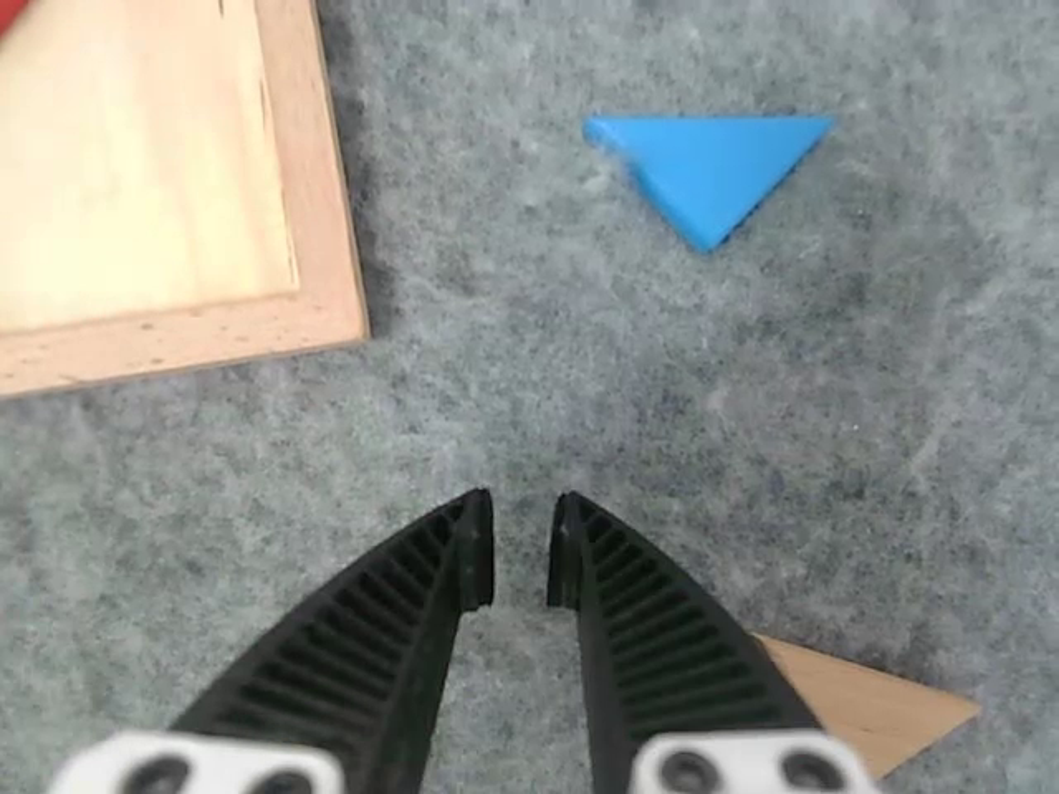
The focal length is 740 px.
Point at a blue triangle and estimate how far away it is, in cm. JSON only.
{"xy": [704, 169], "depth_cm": 14.4}
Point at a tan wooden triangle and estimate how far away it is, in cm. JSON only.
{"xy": [884, 715], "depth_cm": 15.0}
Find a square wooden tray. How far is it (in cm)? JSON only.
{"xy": [177, 230], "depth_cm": 13.7}
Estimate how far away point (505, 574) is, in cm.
14.6
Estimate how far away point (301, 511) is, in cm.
14.1
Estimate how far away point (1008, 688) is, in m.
0.159
